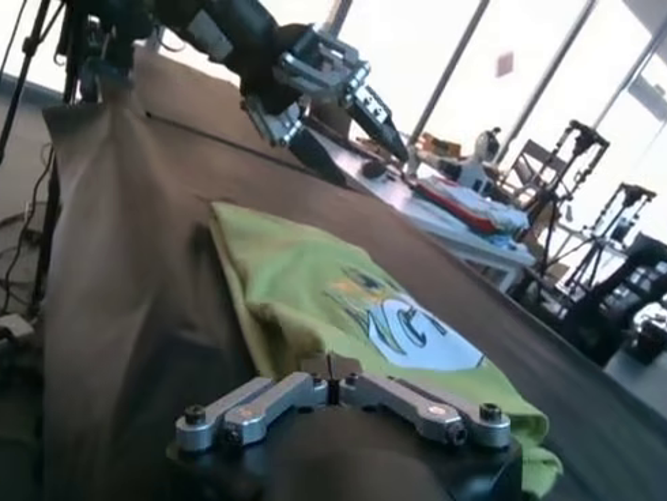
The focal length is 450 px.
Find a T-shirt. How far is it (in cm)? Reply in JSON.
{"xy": [320, 302], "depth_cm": 31.9}
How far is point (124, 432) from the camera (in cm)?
19.3
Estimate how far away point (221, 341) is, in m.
0.280
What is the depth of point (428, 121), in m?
4.508
